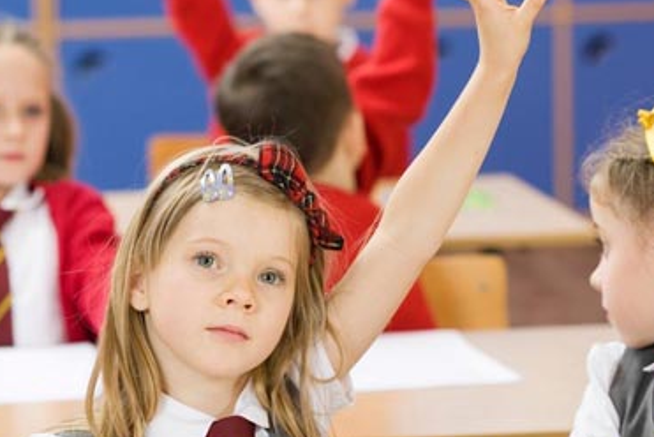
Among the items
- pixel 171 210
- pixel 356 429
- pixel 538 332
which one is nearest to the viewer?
pixel 171 210

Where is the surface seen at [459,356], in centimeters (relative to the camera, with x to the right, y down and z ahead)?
(20, 21, 453)

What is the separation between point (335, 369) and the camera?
3.36 metres

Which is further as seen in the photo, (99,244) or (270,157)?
(99,244)

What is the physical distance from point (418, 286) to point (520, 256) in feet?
21.2

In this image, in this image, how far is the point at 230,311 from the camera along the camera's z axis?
122 inches

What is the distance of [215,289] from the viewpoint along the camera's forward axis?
312 centimetres

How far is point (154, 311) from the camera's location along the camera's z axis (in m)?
3.17

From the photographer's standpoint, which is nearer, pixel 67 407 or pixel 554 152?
pixel 67 407

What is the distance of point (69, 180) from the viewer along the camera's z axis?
544 cm

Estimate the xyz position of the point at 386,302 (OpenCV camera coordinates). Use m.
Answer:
(0.07, 0.10, 3.42)

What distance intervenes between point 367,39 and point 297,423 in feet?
25.9

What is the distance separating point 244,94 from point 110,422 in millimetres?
2154

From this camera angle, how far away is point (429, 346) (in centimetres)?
464

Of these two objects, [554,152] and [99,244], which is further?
[554,152]

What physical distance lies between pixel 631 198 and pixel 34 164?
2.20 m

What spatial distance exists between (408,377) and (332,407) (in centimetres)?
91

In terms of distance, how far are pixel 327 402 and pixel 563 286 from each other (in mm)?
7366

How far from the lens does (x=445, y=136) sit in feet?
11.0

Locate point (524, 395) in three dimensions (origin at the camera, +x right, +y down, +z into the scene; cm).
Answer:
(28, 25, 416)

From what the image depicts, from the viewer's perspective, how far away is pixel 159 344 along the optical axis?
10.5ft

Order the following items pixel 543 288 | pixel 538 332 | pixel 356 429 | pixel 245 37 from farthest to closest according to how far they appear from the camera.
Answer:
pixel 543 288 → pixel 245 37 → pixel 538 332 → pixel 356 429

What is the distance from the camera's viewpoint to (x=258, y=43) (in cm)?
536
